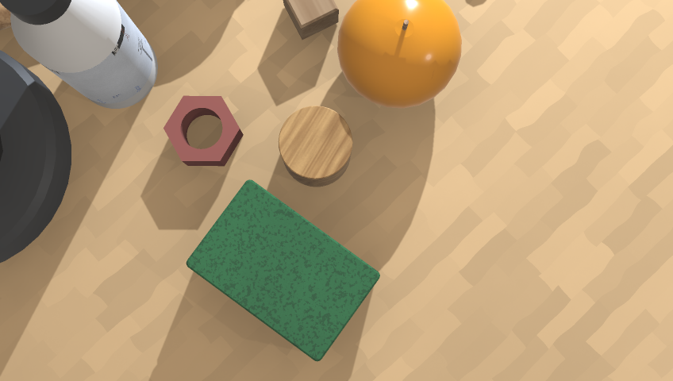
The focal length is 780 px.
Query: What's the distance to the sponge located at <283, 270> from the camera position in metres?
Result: 0.43
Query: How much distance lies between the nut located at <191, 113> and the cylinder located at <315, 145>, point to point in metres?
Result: 0.08
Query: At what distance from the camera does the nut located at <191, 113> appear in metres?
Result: 0.46
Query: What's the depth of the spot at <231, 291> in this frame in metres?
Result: 0.43
